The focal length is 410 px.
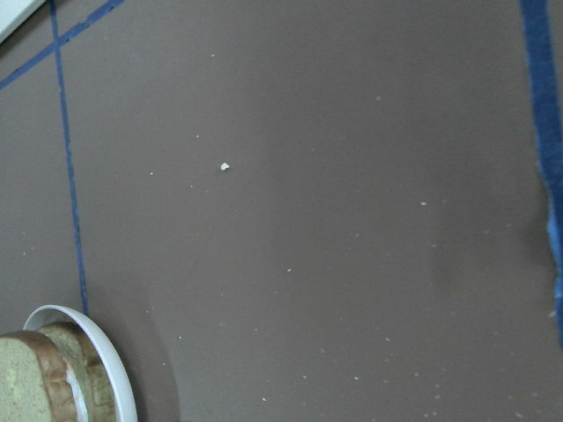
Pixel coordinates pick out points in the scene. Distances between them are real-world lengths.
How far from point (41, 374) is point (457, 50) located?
37.9 centimetres

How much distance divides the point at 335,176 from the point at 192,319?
16.4cm

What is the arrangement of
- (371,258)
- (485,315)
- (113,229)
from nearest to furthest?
(485,315) → (371,258) → (113,229)

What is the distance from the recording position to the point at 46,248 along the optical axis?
0.445 m

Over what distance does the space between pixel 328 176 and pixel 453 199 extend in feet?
0.231

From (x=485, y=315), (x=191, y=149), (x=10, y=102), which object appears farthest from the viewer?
(x=10, y=102)

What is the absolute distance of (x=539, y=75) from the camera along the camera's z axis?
175mm

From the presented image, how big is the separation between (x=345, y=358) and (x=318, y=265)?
0.056 meters

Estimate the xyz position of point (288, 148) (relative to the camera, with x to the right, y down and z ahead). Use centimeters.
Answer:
(0.3, -3.8, 25.4)

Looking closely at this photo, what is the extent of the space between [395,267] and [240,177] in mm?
120

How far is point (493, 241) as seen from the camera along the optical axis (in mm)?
189

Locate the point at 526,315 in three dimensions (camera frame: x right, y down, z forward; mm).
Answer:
(110, 48, 183)

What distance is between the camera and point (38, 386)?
0.335 metres

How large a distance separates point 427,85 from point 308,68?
0.239 feet

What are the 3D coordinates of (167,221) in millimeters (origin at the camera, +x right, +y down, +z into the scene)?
(-92, 10, 324)

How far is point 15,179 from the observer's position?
48.0 centimetres

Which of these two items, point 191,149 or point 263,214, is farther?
point 191,149

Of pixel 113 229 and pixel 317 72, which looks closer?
pixel 317 72

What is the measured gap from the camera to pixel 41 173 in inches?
17.38

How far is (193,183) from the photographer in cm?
30.4

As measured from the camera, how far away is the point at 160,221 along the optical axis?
329 mm

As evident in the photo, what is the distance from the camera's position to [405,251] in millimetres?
214

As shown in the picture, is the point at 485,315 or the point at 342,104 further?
the point at 342,104
